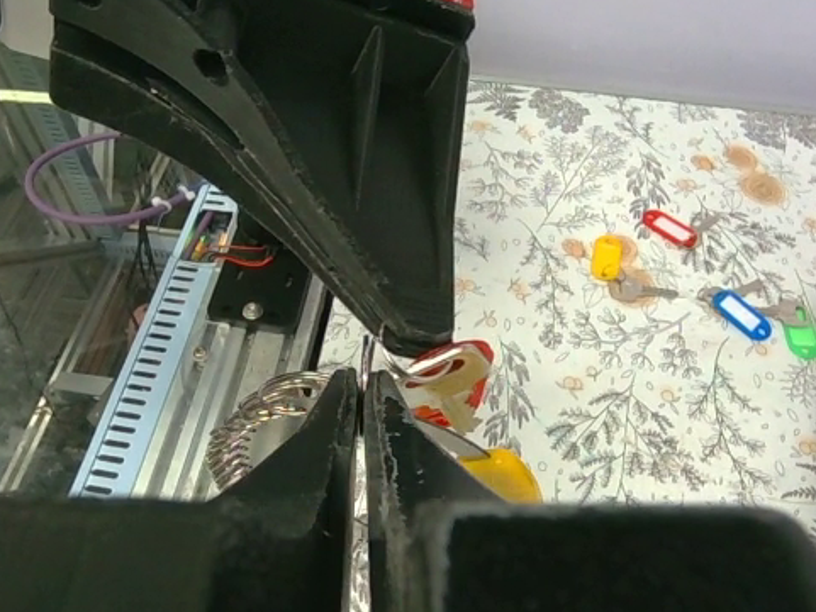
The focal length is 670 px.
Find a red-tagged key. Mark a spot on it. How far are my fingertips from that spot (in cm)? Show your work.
Where the fingertips would meet: pixel (364, 383), depth ≈ 14.9 cm
Red-tagged key: pixel (676, 233), depth ≈ 55.6 cm
Forward = object depth - fingertip depth = 55.6 - 14.9 = 40.7 cm
Right of the fingertips ≈ 26.0 cm
Down from the fingertips ≈ -7.6 cm
Total distance = sqrt(forward^2 + right^2 + down^2) = sqrt(40.7^2 + 26.0^2 + (-7.6)^2) = 48.9 cm
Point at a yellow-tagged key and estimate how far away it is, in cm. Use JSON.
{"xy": [608, 246], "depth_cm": 54.7}
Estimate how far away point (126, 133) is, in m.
0.18
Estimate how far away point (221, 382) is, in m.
0.48
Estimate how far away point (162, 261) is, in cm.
54.3
